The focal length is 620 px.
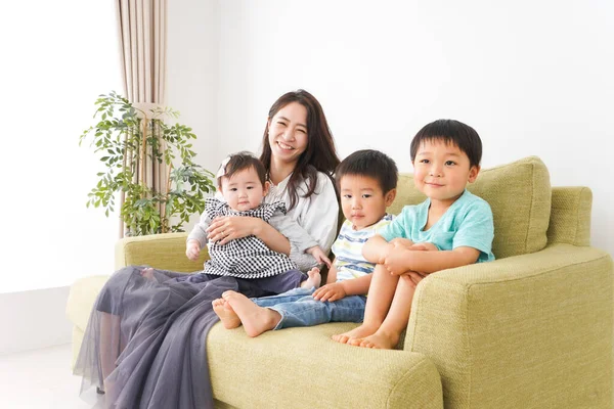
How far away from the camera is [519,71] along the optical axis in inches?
97.7

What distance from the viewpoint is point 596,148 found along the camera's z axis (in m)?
2.25

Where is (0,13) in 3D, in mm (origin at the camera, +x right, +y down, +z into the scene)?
(-1695, -1055, 3408)

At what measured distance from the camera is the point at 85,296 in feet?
7.76

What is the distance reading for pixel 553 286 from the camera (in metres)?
1.60

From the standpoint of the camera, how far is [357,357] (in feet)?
4.62

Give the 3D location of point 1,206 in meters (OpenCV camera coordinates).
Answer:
(-1.70, 0.01, 3.43)

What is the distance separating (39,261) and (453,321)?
2.87 m

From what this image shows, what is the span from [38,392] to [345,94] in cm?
204

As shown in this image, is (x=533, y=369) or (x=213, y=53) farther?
(x=213, y=53)

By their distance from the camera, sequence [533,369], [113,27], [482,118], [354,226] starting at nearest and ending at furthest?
[533,369] → [354,226] → [482,118] → [113,27]

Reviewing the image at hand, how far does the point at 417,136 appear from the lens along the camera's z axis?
6.18ft

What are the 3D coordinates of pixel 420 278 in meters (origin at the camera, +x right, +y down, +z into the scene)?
(0.30, 0.20, 1.65)

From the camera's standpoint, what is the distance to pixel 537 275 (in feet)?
5.14

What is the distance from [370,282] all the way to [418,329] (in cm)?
40

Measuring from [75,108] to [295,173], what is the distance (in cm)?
183

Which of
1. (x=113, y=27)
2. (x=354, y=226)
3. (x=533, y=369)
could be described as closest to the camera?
(x=533, y=369)

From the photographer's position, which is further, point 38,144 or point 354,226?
point 38,144

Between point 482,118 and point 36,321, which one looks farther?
point 36,321

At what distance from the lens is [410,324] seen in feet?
4.86

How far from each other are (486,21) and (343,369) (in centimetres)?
179

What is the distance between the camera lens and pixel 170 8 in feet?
13.4

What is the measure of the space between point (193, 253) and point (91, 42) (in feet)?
6.73
